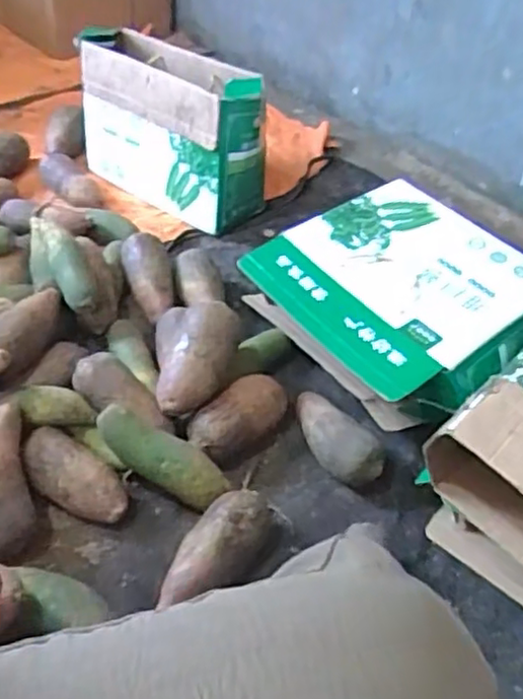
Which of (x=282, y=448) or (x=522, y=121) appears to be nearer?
(x=282, y=448)

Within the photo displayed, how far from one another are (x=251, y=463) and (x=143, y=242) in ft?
1.327

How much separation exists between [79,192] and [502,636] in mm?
972

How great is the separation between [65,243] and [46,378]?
7.86 inches

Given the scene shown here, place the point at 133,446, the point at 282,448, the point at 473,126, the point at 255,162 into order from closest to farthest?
the point at 133,446 < the point at 282,448 < the point at 255,162 < the point at 473,126

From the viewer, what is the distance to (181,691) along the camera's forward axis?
0.269m

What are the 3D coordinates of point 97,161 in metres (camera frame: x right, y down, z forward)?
(-0.308, -0.353, 1.280)

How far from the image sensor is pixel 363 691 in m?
0.255

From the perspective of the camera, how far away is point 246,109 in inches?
41.75

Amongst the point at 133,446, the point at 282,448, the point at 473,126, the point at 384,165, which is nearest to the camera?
the point at 133,446

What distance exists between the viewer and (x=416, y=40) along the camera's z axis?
1.265m

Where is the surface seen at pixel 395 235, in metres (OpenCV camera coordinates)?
(0.206, -0.174, 1.030)

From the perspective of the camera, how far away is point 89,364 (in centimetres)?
87.8

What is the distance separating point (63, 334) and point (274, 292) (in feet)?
0.991

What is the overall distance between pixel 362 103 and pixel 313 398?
792 millimetres

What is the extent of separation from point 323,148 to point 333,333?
0.641m

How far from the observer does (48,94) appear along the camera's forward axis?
1.485 metres

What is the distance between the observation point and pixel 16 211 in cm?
113.2

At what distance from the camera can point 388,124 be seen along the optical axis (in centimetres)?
142.1

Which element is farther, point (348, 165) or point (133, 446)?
point (348, 165)

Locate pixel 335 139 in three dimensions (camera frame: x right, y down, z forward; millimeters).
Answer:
(159, -449, 1431)

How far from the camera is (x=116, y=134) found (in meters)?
1.227
